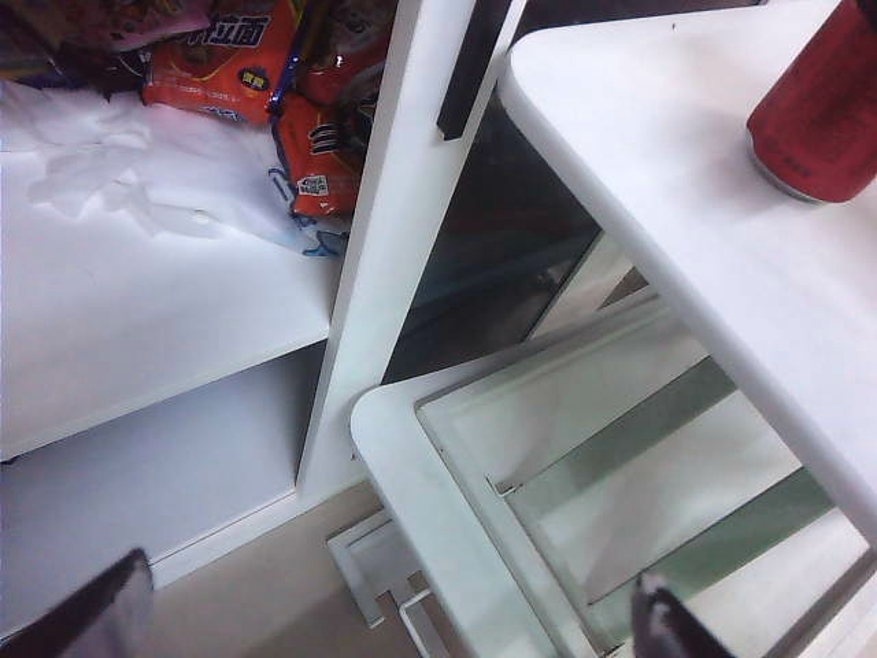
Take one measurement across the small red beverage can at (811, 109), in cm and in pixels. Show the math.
Actual span ≈ 7.2 cm
Opposite edges: (811, 39), (811, 199)
Span in the image = 199 - 39 = 160 px
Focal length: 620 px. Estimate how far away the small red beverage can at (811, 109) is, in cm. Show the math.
Depth = focal length · actual span / span in the image = 620 · 7.2 / 160 = 27.9 cm
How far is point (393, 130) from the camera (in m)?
0.343
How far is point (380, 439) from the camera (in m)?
0.598
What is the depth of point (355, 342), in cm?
53.3
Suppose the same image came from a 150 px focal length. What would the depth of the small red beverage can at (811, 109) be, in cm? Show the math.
Depth = focal length · actual span / span in the image = 150 · 7.2 / 160 = 6.8 cm
